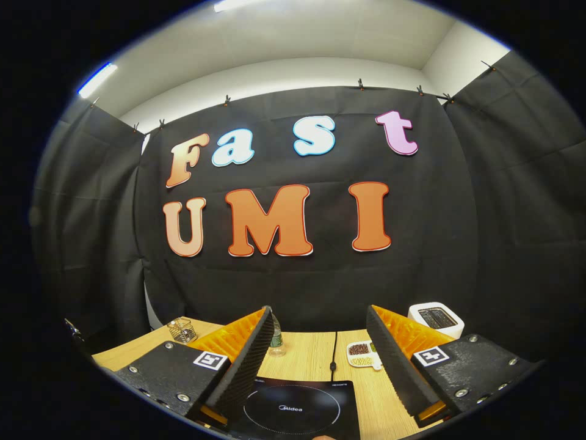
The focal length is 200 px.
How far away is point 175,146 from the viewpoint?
884 mm

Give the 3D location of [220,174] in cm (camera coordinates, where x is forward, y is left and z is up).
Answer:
(81.2, 32.7, 22.9)

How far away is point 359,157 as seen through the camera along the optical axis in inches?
28.89

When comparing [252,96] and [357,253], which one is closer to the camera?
[357,253]

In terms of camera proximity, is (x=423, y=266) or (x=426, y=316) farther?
(x=423, y=266)

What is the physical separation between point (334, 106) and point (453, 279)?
42.65 inches

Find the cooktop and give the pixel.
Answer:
[293,409]

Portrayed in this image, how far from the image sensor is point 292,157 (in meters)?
0.778

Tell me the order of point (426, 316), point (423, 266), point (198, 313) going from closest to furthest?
point (426, 316) < point (423, 266) < point (198, 313)

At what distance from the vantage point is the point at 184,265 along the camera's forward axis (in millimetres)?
807

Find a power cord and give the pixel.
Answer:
(332, 351)

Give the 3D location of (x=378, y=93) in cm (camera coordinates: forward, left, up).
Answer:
(77.9, -43.8, 79.3)

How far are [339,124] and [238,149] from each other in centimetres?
47.4

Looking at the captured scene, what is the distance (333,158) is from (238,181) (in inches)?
16.13

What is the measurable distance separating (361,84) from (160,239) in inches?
56.64

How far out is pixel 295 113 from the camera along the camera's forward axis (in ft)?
2.645

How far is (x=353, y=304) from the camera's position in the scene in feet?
2.223

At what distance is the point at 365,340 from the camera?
20.42 inches

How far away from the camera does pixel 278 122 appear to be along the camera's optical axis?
810 millimetres
